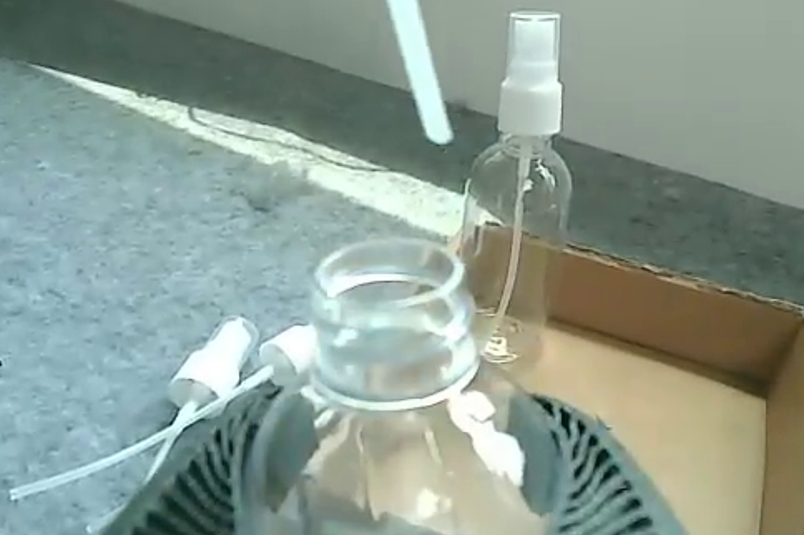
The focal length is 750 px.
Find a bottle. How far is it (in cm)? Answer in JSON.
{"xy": [517, 191], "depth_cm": 28.0}
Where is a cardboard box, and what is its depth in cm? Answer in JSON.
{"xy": [703, 374], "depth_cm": 32.7}
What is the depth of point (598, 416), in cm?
30.6
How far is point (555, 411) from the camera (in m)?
0.107
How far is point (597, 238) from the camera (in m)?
0.412
